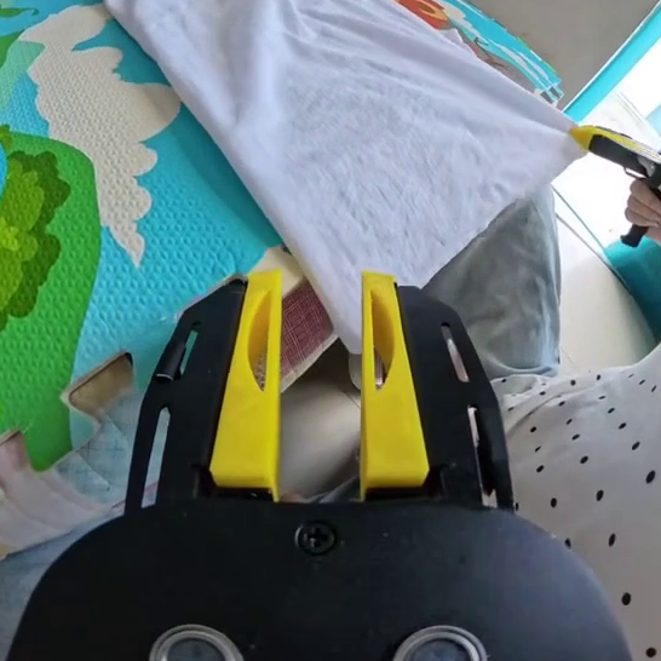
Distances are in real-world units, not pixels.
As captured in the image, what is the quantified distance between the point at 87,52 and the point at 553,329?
2.166 ft

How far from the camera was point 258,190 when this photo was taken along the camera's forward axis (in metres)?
0.19

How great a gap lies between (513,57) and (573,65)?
3.583 feet

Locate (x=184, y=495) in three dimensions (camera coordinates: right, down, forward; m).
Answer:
(-0.029, 0.034, 0.061)

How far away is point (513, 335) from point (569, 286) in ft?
4.28

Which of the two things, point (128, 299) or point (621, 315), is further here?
point (621, 315)

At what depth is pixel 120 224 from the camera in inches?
6.72

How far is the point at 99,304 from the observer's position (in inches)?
6.25

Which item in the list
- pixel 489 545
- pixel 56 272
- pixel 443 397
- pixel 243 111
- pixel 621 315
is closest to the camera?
pixel 489 545

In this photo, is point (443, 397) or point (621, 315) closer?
point (443, 397)

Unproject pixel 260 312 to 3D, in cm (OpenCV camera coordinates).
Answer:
(-2.1, -0.5, 10.0)

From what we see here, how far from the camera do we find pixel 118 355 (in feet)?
0.52

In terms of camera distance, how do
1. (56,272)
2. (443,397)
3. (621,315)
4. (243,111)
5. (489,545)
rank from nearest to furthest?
(489,545) → (443,397) → (56,272) → (243,111) → (621,315)

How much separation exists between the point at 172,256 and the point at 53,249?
0.247ft

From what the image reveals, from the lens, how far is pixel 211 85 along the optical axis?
201mm

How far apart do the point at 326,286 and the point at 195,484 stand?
0.14 metres

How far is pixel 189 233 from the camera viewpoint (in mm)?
183

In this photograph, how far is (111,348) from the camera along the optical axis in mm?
158

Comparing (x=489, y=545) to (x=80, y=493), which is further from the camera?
(x=80, y=493)

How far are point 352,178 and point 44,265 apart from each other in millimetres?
209

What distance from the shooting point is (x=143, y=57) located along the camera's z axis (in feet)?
0.69

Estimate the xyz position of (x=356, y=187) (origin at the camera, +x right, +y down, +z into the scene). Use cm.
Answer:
(1.8, -9.9, 22.0)

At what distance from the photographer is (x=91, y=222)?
16.5cm
